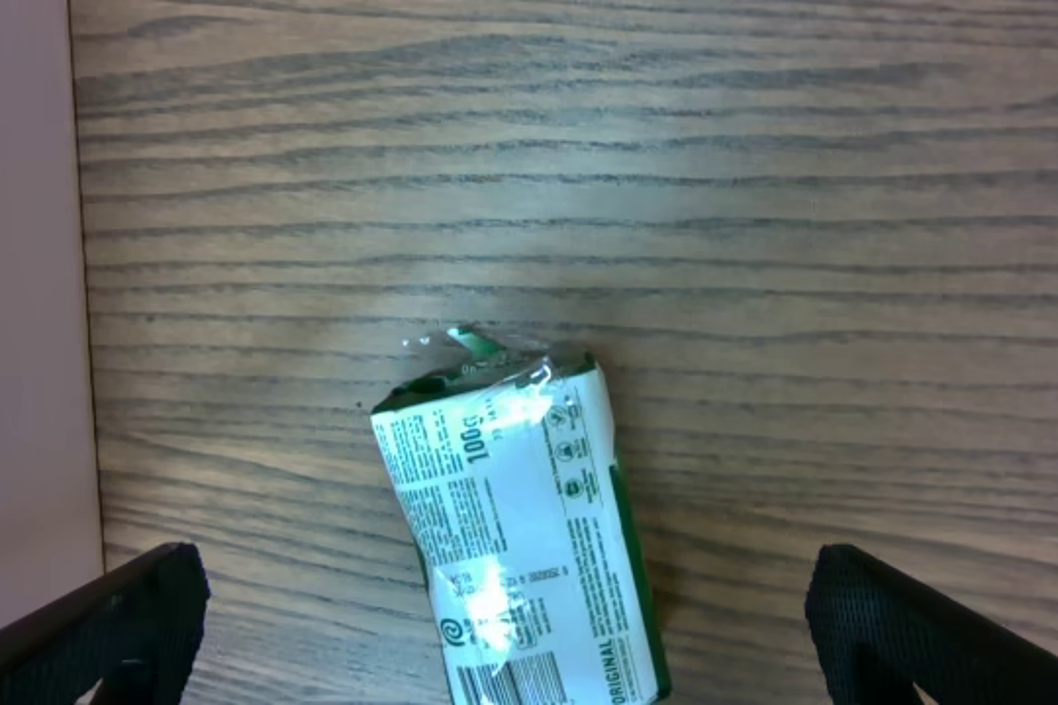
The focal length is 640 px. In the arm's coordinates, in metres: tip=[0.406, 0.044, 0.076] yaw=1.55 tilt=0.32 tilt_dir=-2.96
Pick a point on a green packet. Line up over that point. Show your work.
Green packet: pixel (492, 429)
Going straight down, the gripper lands at: (513, 474)
Offset right in the picture ≈ -0.004 m
Offset up in the picture ≈ 0.010 m
Picture right, in the arm's axes = (cos(yaw), sin(yaw)) = (cos(1.55), sin(1.55)) = (0.021, 1.000)
Picture up, in the arm's axes = (-sin(yaw), cos(yaw)) = (-1.000, 0.021)
Move = offset right × picture right + offset up × picture up = -0.004 × (0.021, 1.000) + 0.010 × (-1.000, 0.021) = (-0.010, -0.004) m
Target = tip + move = (0.406, 0.044) + (-0.010, -0.004) = (0.396, 0.040) m
Distance to move = √((-0.010)² + (-0.004)²) = 0.011 m
Lined up already (within 0.02 m)? 0.011 < 0.02, so yes
